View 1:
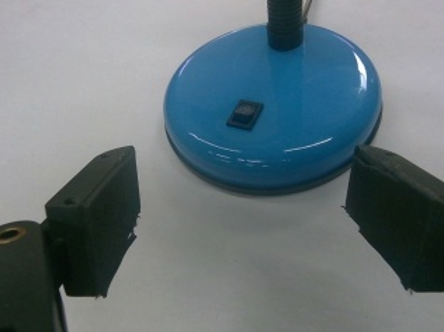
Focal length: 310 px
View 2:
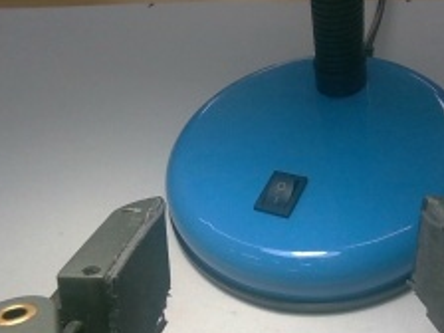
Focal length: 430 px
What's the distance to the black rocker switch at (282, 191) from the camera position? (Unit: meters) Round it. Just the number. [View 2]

0.17

